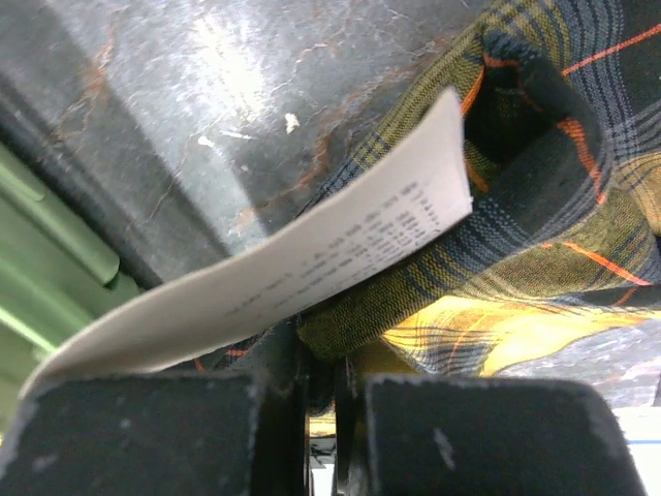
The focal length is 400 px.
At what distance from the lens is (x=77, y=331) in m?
0.198

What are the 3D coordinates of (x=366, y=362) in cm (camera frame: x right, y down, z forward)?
(0.7, 2.3, 8.2)

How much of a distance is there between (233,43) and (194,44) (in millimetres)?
18

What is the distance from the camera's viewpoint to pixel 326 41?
16.8cm

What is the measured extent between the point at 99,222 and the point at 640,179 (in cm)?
30.3

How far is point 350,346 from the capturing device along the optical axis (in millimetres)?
91

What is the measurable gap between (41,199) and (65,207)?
0.054 feet

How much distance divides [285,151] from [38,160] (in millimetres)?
146

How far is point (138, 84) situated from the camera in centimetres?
19.1

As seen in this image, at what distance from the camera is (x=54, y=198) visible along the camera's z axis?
0.222 m

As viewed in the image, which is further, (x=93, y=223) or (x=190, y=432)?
(x=93, y=223)

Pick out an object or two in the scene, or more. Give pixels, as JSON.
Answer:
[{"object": "plaid cloth", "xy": [537, 238]}]

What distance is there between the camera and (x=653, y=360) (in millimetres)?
289

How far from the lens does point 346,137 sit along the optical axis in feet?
0.648

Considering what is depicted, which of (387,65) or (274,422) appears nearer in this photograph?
(274,422)

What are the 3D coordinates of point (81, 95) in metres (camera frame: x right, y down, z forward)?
(-0.124, -0.076, 0.198)

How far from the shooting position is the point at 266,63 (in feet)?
0.583

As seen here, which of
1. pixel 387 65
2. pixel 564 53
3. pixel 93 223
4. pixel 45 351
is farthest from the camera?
pixel 93 223
